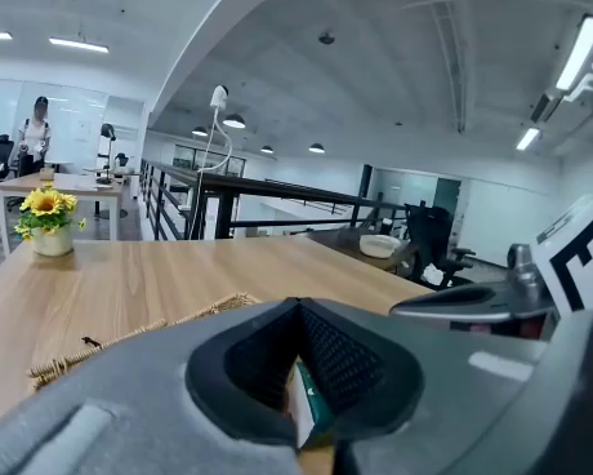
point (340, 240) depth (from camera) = 120.0 cm
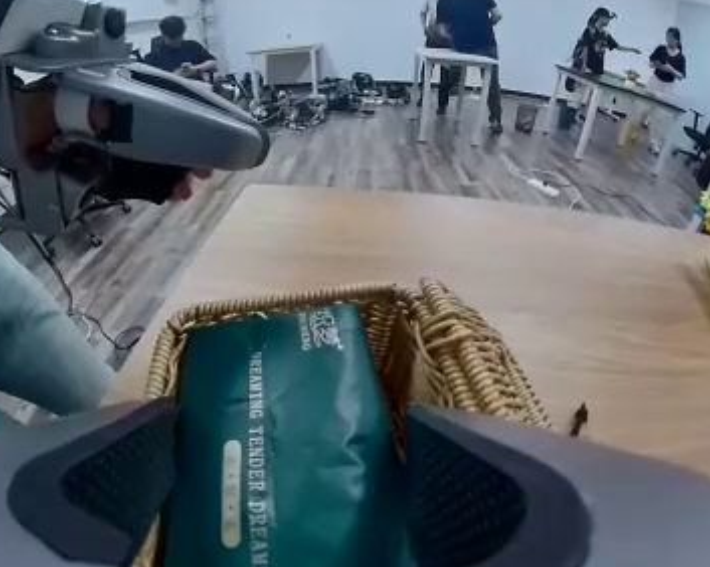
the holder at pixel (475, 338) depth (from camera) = 14.2 cm
